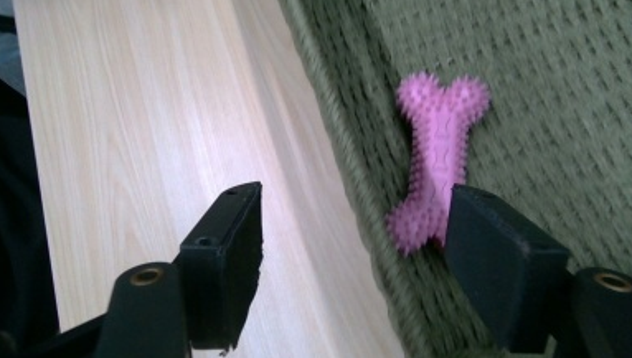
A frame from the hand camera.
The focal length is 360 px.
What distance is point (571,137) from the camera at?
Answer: 232 millimeters
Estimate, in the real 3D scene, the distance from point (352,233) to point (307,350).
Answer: 82 millimeters
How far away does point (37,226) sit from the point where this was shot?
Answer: 354 millimeters
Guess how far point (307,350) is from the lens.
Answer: 235 millimeters
